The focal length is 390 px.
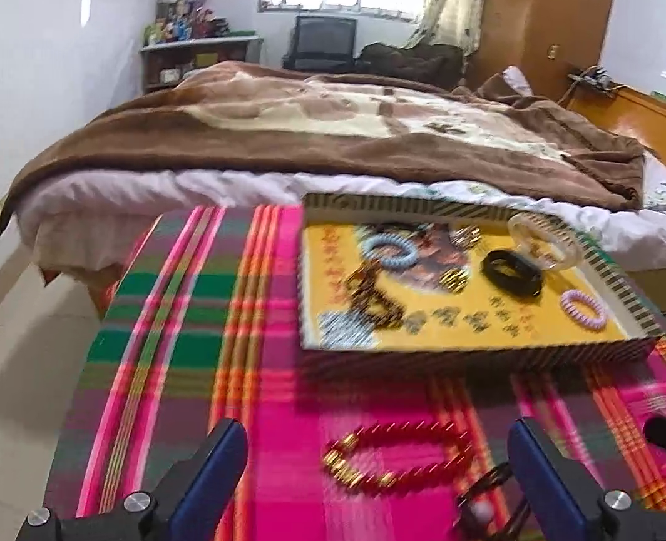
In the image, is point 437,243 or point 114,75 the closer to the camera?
point 437,243

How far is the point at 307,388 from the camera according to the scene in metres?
0.242

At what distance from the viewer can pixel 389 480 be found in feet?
0.613

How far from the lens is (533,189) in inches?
30.44

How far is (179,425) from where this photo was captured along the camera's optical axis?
8.24 inches

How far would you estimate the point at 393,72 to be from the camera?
216.3 cm

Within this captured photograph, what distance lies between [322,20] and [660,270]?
249.0cm

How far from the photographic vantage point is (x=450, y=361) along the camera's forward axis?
238 millimetres

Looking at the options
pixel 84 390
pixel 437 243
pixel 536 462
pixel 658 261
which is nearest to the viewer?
pixel 536 462

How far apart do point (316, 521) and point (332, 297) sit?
0.598ft

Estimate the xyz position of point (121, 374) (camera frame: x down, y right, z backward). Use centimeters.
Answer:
(6.8, -15.2, -23.6)

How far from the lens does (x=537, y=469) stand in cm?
8.1

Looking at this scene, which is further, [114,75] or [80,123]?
[114,75]

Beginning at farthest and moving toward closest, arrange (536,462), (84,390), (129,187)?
(129,187)
(84,390)
(536,462)

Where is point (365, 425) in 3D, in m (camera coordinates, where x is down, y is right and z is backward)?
(0.094, 0.019, -0.220)

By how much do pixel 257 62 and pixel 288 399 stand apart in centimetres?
267.8

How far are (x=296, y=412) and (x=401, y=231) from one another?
25.0cm

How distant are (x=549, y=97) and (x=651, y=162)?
992 millimetres

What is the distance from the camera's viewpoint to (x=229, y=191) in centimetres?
60.6

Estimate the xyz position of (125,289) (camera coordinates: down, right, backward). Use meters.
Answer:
(0.012, -0.188, -0.311)

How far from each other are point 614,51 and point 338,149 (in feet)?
6.669

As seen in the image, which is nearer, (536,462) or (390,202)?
(536,462)

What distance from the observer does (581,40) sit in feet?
5.296
